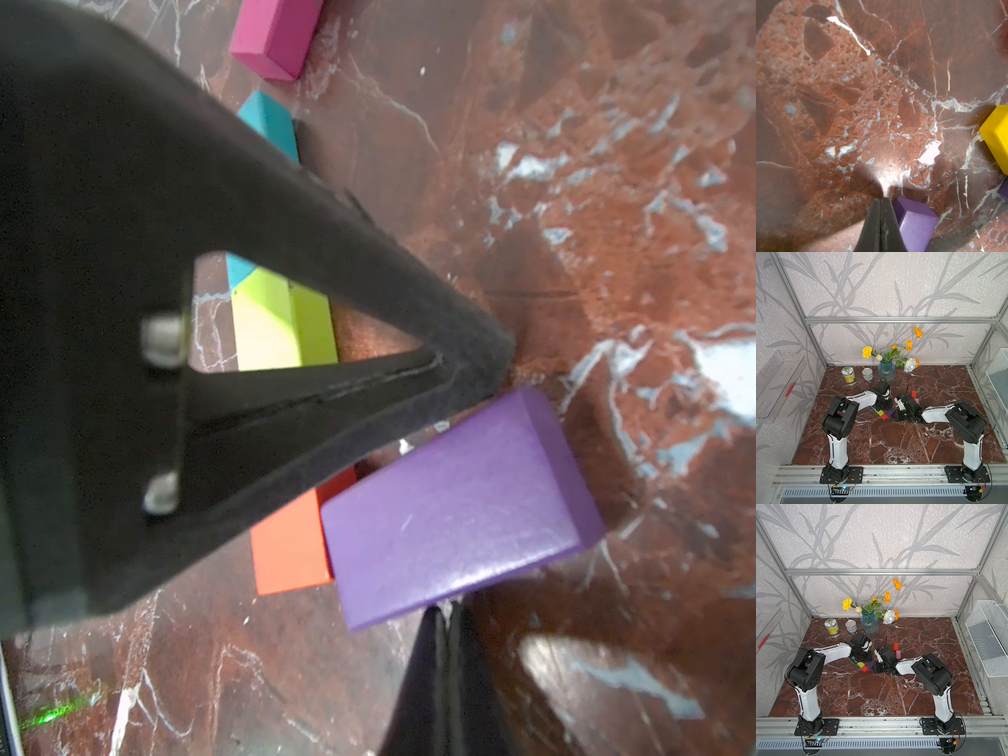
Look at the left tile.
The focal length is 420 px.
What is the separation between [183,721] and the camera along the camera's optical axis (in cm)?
17.2

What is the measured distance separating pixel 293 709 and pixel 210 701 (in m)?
0.05

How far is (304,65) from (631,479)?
17.1 cm

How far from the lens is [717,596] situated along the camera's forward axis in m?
0.06

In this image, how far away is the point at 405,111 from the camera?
12.5 centimetres

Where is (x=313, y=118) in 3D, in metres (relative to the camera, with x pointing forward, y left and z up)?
(0.156, 0.022, 0.086)

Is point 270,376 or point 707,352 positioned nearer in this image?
point 707,352

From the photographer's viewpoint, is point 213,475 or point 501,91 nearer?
point 213,475

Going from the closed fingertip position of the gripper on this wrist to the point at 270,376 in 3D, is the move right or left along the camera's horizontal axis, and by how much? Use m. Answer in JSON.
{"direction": "left", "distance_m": 0.037}

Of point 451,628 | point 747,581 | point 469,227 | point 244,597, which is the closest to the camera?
point 747,581

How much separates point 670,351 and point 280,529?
0.335 feet

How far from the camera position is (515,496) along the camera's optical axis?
74mm

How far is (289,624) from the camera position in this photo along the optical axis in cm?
13.7

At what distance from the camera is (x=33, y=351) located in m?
0.04

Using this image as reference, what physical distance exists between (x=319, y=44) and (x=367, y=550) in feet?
0.53

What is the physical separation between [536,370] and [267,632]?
0.12 metres

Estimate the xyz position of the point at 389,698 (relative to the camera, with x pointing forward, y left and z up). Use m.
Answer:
(0.108, -0.003, -0.075)

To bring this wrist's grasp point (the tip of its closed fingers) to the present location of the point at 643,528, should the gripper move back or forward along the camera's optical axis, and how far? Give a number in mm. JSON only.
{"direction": "back", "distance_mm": 22}

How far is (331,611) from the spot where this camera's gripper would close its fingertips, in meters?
0.04

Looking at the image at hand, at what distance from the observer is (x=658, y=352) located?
2.87 inches

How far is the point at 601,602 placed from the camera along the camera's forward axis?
0.08m

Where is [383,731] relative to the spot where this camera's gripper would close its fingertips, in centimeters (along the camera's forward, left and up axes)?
(1.5, 1.4, -3.3)

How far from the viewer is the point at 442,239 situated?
0.365 ft

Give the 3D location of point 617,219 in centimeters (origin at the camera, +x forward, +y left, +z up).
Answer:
(8.1, -4.9, 3.0)

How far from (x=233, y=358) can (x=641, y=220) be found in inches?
5.76

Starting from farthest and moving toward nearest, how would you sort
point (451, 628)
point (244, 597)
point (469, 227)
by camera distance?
point (244, 597) > point (469, 227) > point (451, 628)

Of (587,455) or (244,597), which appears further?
(244,597)
